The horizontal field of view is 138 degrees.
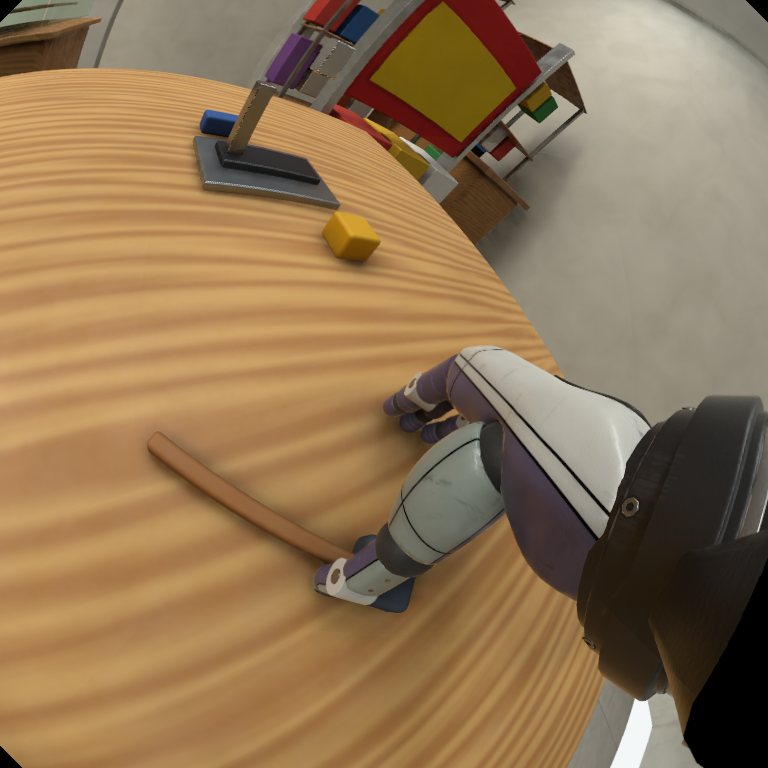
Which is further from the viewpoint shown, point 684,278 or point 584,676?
point 684,278

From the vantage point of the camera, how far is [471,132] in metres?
1.25

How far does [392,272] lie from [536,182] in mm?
2646

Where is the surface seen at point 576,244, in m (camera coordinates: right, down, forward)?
(1.497, -1.085, 1.993)

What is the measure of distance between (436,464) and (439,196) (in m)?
1.73

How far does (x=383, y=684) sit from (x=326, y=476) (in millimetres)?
122

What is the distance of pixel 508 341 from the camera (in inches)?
16.93

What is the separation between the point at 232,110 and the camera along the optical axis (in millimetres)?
337

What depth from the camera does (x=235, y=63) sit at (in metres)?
2.23

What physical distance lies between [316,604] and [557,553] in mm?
121

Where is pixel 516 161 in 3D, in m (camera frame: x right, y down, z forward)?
(1.143, -1.919, 2.107)

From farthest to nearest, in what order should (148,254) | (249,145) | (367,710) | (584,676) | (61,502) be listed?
1. (249,145)
2. (584,676)
3. (148,254)
4. (367,710)
5. (61,502)

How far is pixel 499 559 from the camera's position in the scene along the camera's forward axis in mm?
207

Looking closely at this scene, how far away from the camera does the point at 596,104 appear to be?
1453 millimetres

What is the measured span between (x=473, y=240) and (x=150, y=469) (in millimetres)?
2656

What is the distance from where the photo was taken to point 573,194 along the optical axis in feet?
6.19

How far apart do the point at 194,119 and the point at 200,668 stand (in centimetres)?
53.6

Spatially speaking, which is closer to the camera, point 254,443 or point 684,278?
point 254,443

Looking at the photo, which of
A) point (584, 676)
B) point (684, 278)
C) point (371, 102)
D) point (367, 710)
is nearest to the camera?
point (367, 710)

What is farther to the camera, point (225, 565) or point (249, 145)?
point (249, 145)

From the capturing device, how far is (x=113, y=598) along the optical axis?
72 millimetres

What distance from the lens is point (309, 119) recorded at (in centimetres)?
50.5

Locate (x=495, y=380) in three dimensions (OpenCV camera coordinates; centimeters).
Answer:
(3.4, -0.1, 9.3)
